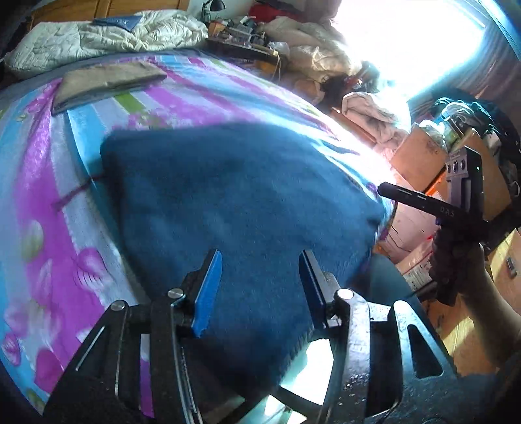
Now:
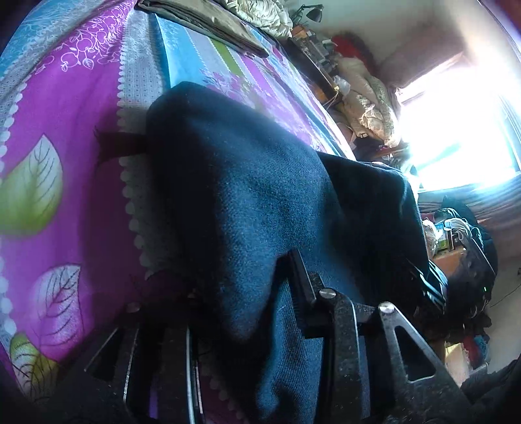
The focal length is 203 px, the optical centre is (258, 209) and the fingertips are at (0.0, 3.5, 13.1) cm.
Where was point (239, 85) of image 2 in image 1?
[137, 119]
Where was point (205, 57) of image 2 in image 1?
[107, 119]
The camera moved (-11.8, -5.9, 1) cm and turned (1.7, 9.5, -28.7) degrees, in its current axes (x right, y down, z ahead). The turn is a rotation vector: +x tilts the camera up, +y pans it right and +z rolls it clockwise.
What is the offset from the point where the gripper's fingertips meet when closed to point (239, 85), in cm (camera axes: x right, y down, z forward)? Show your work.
Same point in image 1: (137, 119)
Lens distortion: too large to triangulate
Depth ≈ 23.4 cm
Right of the camera ≈ -2.6 cm
Down from the camera ≈ -16.6 cm
Offset = (right, down, depth) - fingertips = (-2.6, -16.6, 23.4) - (0.0, 3.5, 13.1) = (-2.6, -20.1, 10.3) cm
Between the fingers? no
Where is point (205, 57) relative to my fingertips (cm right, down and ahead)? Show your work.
Same point in image 1: (107, 119)
Lens distortion: too large to triangulate
Depth ≈ 20.2 cm
Right of the camera ≈ -6.9 cm
Down from the camera ≈ -19.8 cm
Offset = (right, down, depth) - fingertips = (-6.9, -19.8, 20.2) - (0.0, 3.5, 13.1) = (-6.9, -23.3, 7.1) cm
Between the fingers? no
